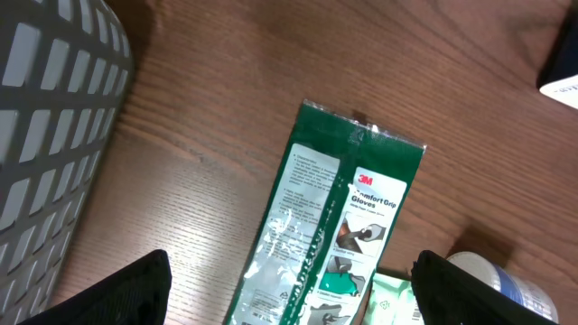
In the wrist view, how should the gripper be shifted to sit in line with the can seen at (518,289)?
right 22.5 centimetres and down 16.6 centimetres
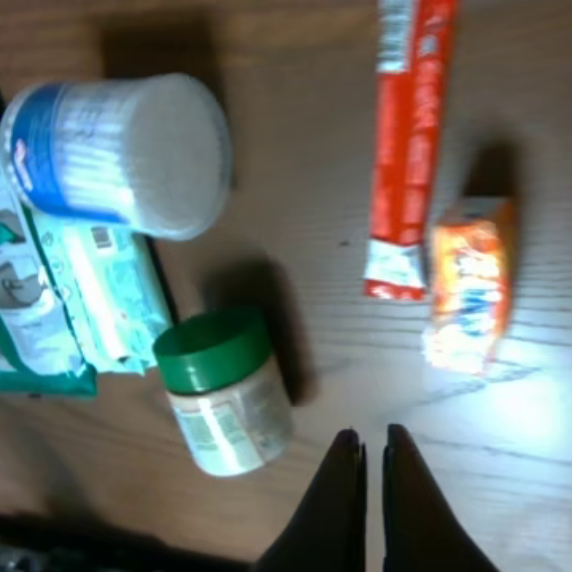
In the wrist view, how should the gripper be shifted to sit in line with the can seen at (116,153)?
left 11.0 centimetres and up 3.0 centimetres
